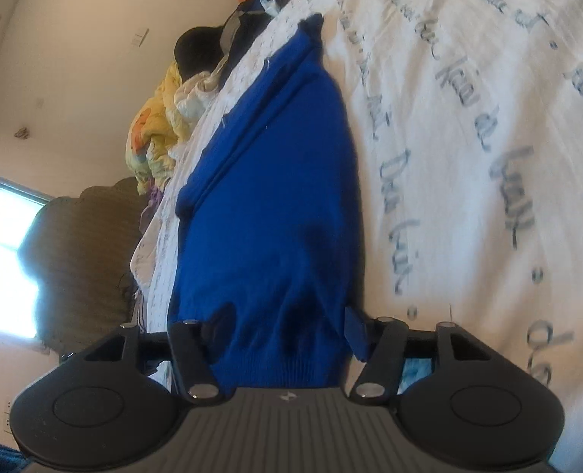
**Question:** Camera distance of the point at (155, 308)? In millimeters, please. Reply in plain English.
**Answer:** From where the picture was taken, the point at (155, 308) is about 631 millimetres away.

**Question:** Work out how far the point at (121, 284) is from the point at (155, 308). In millimeters, please. Reply in plain English.
**Answer:** The distance from the point at (121, 284) to the point at (155, 308) is 955 millimetres.

**Question:** Which is the more distant of the point at (85, 333) and the point at (481, 304)? Reply in plain English.
**Answer:** Comparing how far the point at (85, 333) and the point at (481, 304) are from the camera, the farther is the point at (85, 333).

**Question:** camera to the point at (121, 284) distance pls
In millimeters, please. Reply in plain English.
**Answer:** The scene depth at the point at (121, 284) is 1363 millimetres.

**Question:** Judging from the image, how far is the point at (85, 333) from the point at (140, 126)? In millimeters, please. Reply in plain English.
**Answer:** Between the point at (85, 333) and the point at (140, 126), the distance is 1010 millimetres.

**Question:** Please compute the straight-line distance between the point at (481, 304) and the point at (157, 214). In millimeters, please. Reply in plain English.
**Answer:** Going straight from the point at (481, 304) to the point at (157, 214) covers 955 millimetres.

